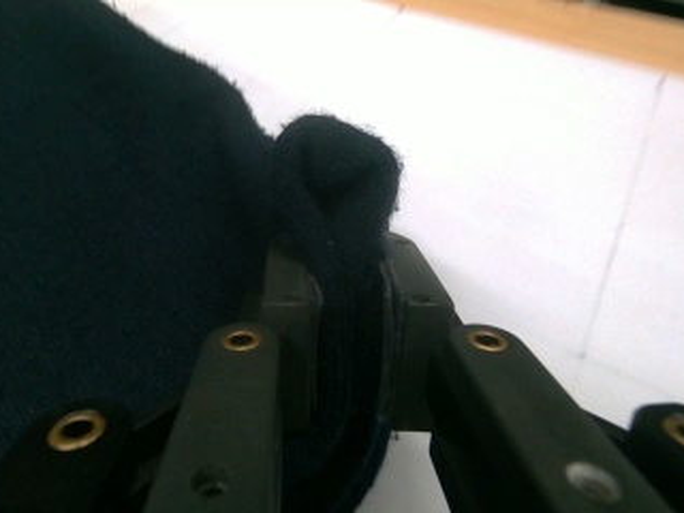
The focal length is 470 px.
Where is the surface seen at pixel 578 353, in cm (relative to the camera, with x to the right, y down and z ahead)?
(6.2, 2.6, 12.9)

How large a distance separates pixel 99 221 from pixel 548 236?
138 millimetres

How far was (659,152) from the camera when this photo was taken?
7.09 inches

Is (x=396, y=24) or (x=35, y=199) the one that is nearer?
(x=35, y=199)

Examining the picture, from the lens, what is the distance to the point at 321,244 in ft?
0.289

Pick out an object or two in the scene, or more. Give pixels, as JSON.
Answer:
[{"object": "cloth", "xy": [340, 201]}]

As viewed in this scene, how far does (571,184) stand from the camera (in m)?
0.168

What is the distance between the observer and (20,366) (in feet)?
0.309

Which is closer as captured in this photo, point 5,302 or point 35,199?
point 5,302

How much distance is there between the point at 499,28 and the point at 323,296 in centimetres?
23.2

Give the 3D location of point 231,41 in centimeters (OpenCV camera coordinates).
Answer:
(-5.3, -10.4, 21.9)

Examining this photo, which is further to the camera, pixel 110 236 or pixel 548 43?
pixel 548 43

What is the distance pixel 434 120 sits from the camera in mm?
187

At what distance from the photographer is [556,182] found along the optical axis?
168 mm

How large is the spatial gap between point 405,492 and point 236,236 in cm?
7.4

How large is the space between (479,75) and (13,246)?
7.45 inches

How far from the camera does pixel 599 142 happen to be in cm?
18.3

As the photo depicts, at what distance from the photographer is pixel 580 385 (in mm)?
123
